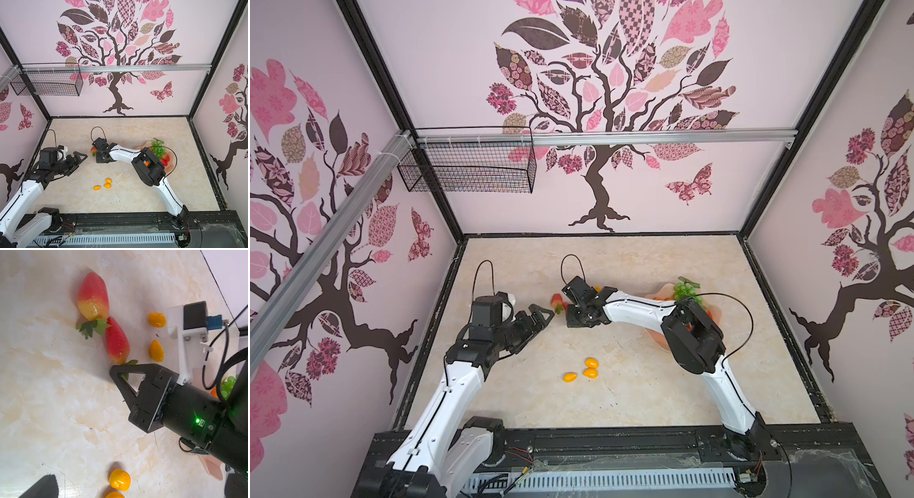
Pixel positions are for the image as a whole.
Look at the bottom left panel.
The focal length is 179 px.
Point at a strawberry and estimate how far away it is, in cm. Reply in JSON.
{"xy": [116, 341], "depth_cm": 23.7}
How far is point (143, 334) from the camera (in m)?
0.317
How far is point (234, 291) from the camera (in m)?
0.663
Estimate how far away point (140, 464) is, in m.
0.318
